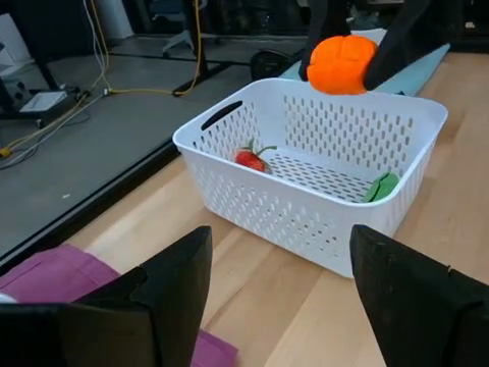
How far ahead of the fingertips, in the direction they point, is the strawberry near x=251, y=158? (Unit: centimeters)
Something like 24.1 centimeters.
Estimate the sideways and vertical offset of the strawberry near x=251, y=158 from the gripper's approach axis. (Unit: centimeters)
Move the gripper 0.7 centimeters to the left and 3.5 centimeters down.
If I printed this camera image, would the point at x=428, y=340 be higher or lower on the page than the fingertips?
The point at x=428, y=340 is lower in the camera image.
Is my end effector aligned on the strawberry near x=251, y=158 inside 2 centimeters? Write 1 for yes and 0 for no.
0
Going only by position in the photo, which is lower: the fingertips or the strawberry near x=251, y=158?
In the photo, the fingertips appear lower than the strawberry near x=251, y=158.
